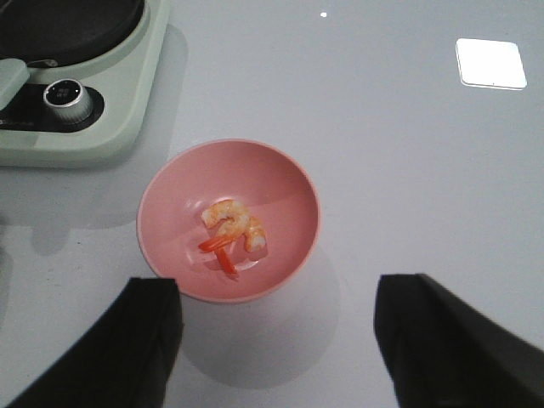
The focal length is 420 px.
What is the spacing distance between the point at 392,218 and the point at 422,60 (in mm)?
210

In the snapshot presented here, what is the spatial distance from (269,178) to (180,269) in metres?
0.104

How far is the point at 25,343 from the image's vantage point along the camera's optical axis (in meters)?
0.318

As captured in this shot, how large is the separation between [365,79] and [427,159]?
4.58 inches

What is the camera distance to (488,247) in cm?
36.2

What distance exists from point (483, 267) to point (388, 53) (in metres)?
0.259

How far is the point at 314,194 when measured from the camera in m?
0.316

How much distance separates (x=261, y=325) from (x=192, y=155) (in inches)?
5.73

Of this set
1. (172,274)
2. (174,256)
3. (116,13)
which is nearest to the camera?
(172,274)

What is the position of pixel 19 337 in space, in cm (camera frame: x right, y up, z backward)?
(-19.0, -10.9, -32.1)

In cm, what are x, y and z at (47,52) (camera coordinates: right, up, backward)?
(-19.4, 12.4, -36.9)

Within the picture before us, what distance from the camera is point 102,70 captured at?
0.381m

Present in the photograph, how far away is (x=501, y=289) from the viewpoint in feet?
1.125

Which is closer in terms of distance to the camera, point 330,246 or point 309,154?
point 330,246

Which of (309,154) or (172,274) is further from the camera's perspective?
(309,154)

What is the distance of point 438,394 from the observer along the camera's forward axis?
2.95 inches

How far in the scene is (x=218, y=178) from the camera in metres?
0.356

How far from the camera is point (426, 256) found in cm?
35.7

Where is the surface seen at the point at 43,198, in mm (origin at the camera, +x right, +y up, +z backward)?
(-204, -4, -381)

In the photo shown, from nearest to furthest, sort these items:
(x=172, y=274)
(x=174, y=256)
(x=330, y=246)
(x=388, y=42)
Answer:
(x=172, y=274)
(x=174, y=256)
(x=330, y=246)
(x=388, y=42)

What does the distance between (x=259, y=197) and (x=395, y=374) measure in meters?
0.269

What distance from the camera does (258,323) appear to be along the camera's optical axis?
0.328 m

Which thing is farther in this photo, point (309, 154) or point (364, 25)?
point (364, 25)
